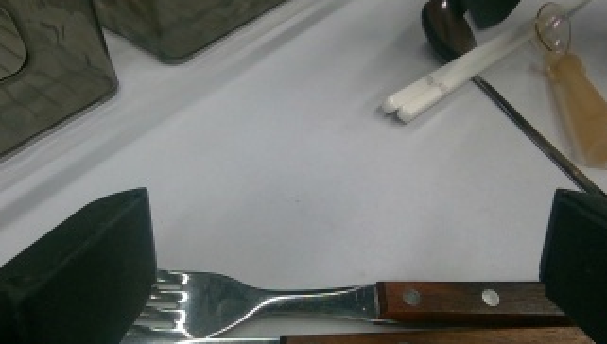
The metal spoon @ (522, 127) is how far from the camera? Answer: 20.7 cm
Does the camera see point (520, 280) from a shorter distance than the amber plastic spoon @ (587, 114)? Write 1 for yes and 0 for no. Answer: 1
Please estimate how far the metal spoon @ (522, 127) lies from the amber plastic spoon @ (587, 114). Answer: 2.8 cm
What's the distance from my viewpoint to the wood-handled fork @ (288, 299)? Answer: 13.6 cm
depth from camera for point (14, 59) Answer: 15.5 cm
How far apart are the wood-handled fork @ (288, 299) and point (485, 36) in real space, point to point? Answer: 22.1 cm
